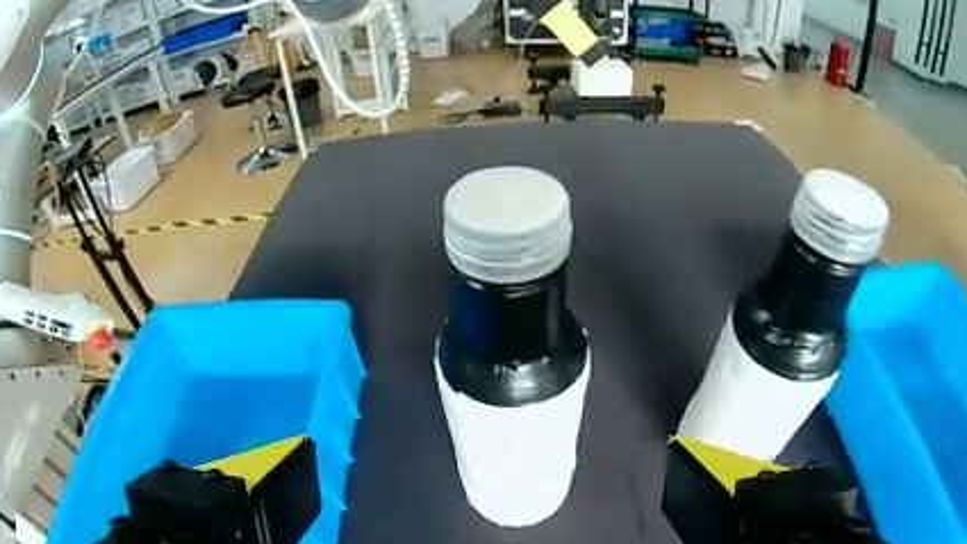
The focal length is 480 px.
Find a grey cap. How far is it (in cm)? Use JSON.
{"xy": [506, 212], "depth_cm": 14.3}
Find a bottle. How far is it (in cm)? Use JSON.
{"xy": [774, 365], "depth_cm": 18.2}
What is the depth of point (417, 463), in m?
0.286
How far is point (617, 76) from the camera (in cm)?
230.6
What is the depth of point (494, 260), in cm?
14.1
